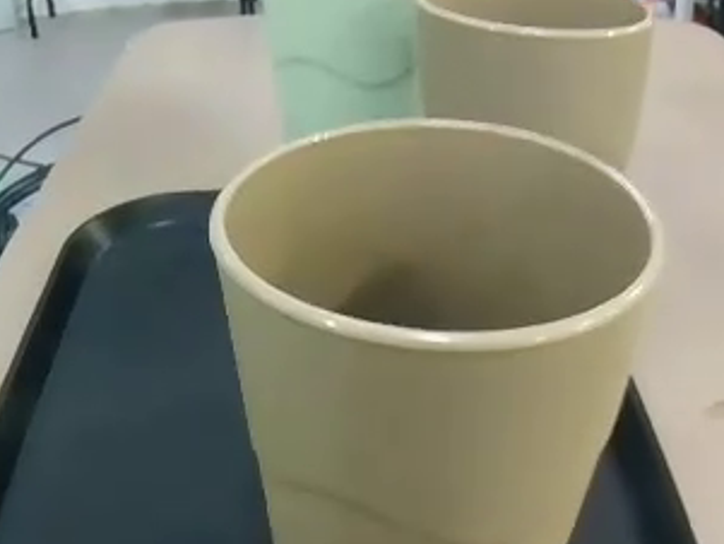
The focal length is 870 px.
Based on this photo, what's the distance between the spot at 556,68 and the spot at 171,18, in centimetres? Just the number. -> 384.4
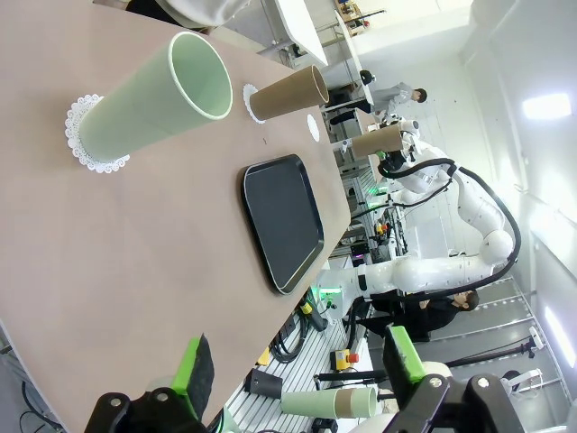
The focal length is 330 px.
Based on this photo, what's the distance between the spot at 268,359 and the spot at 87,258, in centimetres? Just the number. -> 59.8
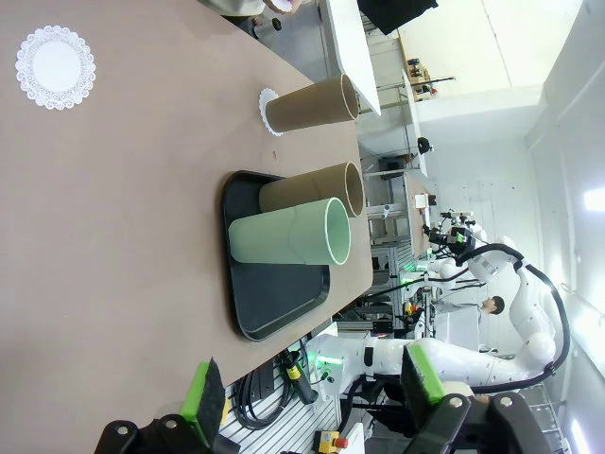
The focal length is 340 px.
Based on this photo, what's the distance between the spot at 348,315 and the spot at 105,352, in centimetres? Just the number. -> 269.4
